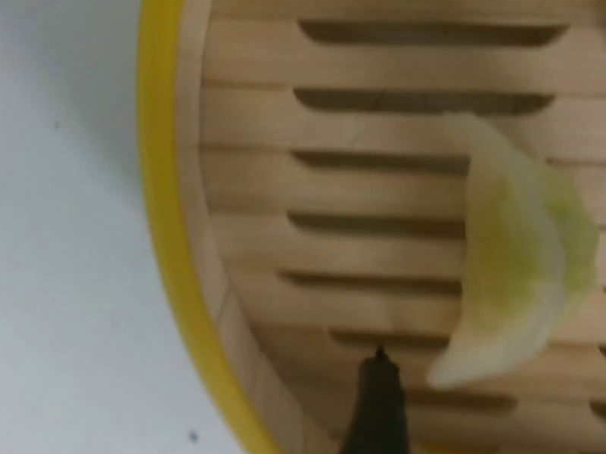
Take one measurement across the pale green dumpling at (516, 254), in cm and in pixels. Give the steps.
Actual span ≈ 2.8 cm
Endpoints: (465, 251), (595, 261)
Span in pixels = √((595 − 465)² + (261 − 251)²) = 130 px
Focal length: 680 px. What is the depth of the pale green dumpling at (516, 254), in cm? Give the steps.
Distance from the camera = focal length × actual span / span in pixels = 680 × 2.8 / 130 = 14.6 cm
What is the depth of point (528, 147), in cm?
14.4
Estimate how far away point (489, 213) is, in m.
0.14
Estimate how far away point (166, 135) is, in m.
0.12
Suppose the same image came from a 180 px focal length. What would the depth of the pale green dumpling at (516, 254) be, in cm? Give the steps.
Distance from the camera = focal length × actual span / span in pixels = 180 × 2.8 / 130 = 3.9 cm
